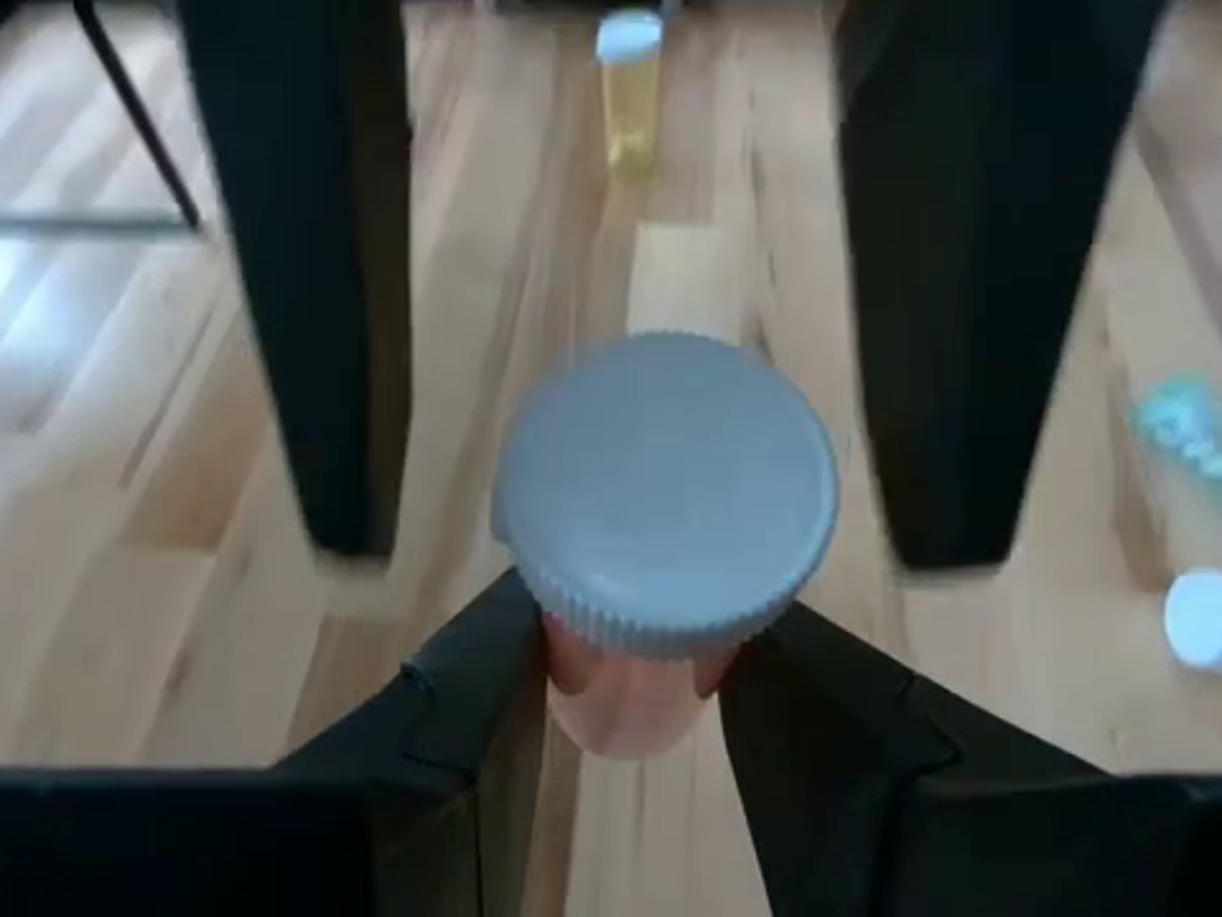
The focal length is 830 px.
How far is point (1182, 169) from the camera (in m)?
0.353
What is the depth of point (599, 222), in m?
0.361
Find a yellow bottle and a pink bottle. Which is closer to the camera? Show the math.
Yellow bottle: pixel (640, 52), depth ≈ 33.4 cm
Pink bottle: pixel (668, 492), depth ≈ 6.8 cm
Comparison: 6.8 < 33.4
Answer: pink bottle
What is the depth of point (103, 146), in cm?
42.6
